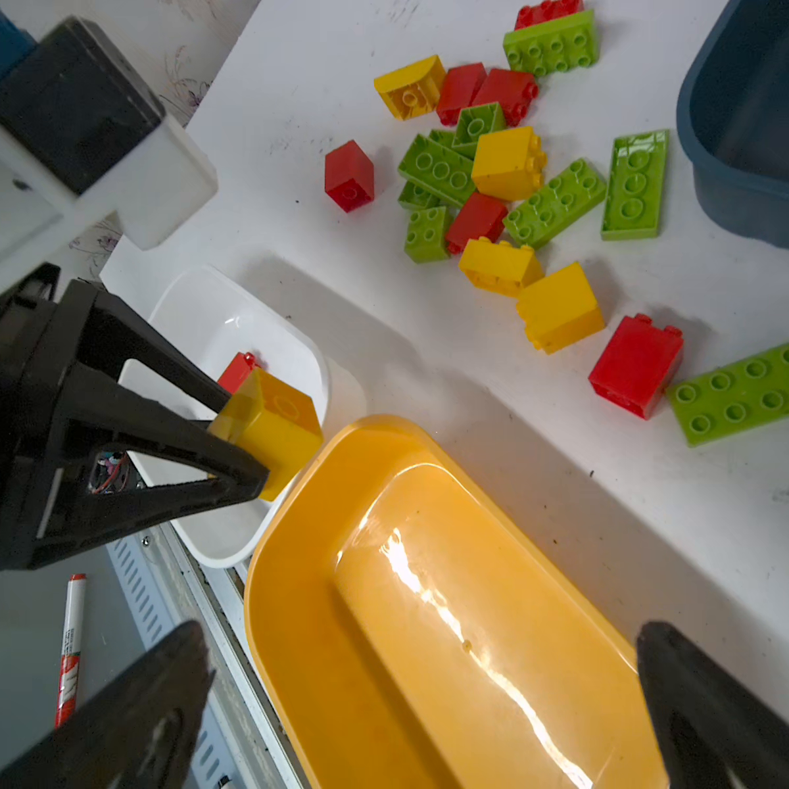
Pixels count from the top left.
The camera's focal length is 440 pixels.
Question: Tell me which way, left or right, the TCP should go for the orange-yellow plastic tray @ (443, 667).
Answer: right

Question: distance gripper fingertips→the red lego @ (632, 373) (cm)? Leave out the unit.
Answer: 18.5

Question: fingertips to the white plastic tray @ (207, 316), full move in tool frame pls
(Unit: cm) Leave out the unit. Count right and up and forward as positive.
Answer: [-20.2, -4.6, 35.6]

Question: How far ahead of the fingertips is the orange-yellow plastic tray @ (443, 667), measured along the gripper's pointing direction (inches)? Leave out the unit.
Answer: 4.3

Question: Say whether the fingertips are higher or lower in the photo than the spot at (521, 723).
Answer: higher

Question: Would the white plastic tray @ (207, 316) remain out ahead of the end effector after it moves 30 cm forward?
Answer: yes

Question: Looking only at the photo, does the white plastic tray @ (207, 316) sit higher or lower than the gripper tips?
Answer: higher

